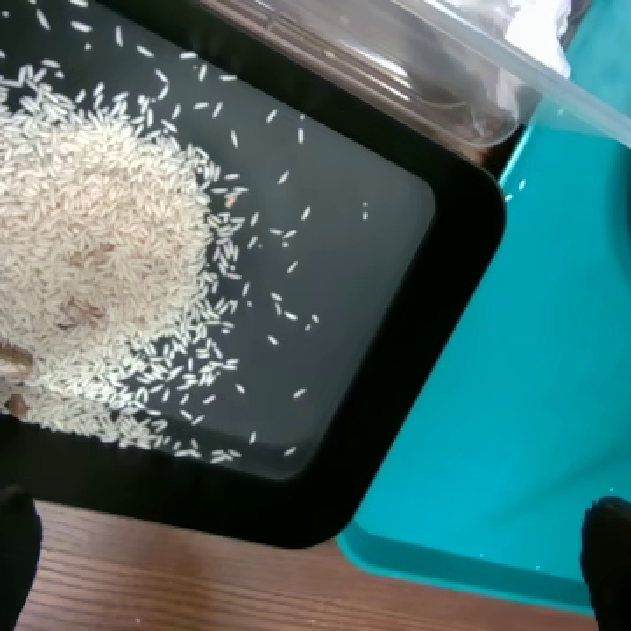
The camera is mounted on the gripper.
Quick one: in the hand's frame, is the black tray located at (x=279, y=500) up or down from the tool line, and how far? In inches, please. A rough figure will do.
5 inches down
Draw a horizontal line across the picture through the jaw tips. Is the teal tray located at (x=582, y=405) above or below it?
Above
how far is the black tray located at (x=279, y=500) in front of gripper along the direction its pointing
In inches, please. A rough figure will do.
6 inches
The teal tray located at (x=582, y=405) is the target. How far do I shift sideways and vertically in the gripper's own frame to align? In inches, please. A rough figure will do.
6 inches right / 5 inches down
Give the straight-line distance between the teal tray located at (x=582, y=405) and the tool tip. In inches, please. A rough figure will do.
12 inches
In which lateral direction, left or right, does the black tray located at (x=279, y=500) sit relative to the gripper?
Left
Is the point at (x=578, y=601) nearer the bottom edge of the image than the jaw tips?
Yes
